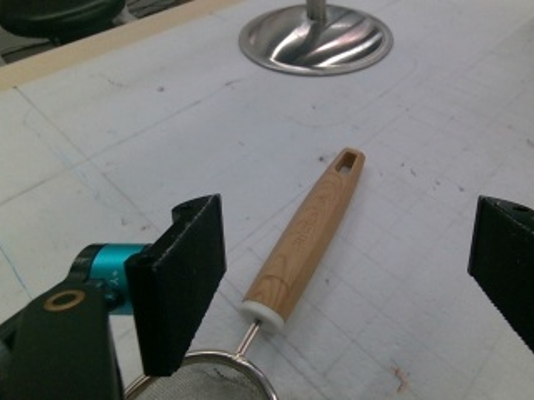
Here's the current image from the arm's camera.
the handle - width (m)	0.022
